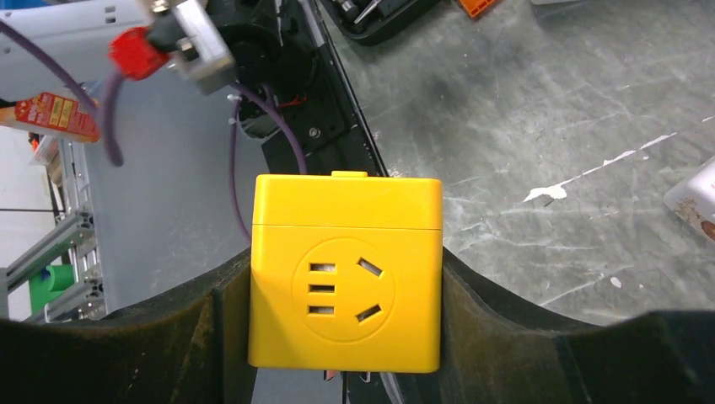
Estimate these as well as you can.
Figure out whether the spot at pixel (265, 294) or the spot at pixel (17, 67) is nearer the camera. The spot at pixel (265, 294)
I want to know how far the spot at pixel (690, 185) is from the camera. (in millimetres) 226 mm
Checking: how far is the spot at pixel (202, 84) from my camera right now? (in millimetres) 192 mm
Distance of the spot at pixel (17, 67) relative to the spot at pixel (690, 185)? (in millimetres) 514 mm
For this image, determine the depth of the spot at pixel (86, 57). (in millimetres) 312 mm
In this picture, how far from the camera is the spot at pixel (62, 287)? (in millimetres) 637 mm
